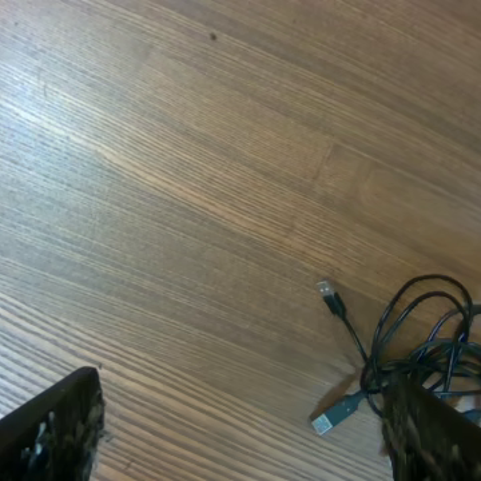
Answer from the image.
(1) Which side would I find the small plug @ [333, 416] on relative to my fingers, left or right?
Solution: Right!
(2) Please report the distance between the lens and the small plug @ [333, 416].
Solution: 14.0 inches from the camera.
(3) Which direction, up or down in its own view, must the hand go to point right at the small plug @ [333, 416]?
Solution: Go down.
